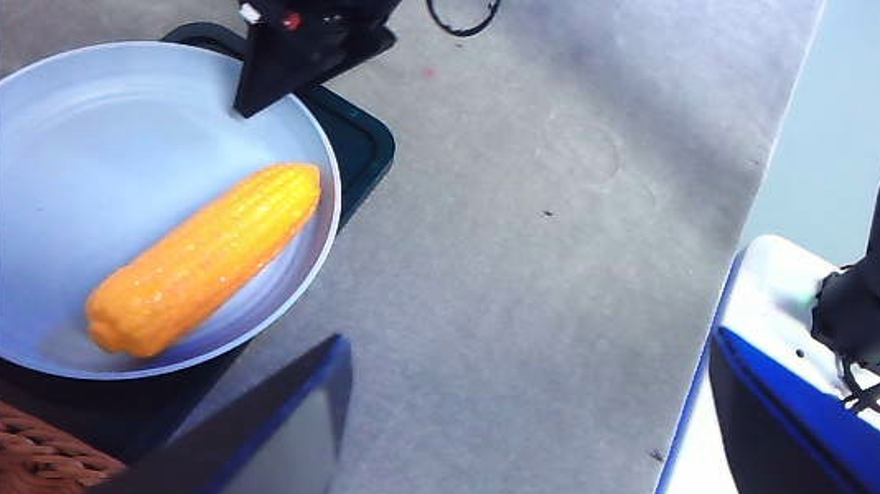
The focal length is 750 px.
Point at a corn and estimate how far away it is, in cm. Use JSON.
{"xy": [205, 257], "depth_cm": 37.5}
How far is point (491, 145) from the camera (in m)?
0.524
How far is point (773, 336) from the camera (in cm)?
50.0
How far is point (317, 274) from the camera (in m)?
0.435
